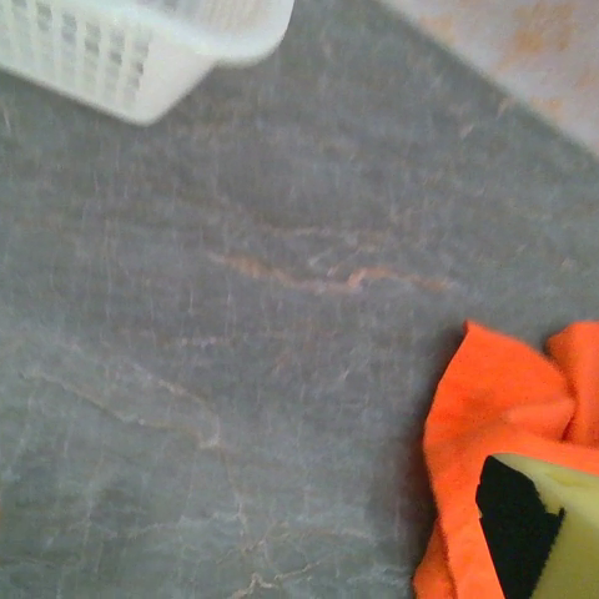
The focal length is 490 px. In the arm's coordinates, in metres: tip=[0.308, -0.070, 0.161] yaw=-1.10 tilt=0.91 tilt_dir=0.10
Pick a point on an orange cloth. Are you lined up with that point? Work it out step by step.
Orange cloth: at (559, 411)
Where the gripper would land if lowered vertically: (101, 490)
Error right in the picture ≈ 0.269 m
Error up in the picture ≈ 0.044 m
Picture right, in the arm's axes = (cos(yaw), sin(yaw)) = (cos(-1.10), sin(-1.10)) = (0.454, -0.891)
Picture up, in the arm's axes = (-sin(yaw), cos(yaw)) = (0.891, 0.454)
Move = error right · picture right + error up · picture up = 0.269 · (0.454, -0.891) + 0.044 · (0.891, 0.454) = (0.161, -0.220) m
New position = tip + move = (0.308, -0.070) + (0.161, -0.220) = (0.469, -0.290) m
Distance to move = √(0.161² + (-0.220)²) = 0.273 m
Lined up (within 0.02 m)? 0.273 ≥ 0.02, so no
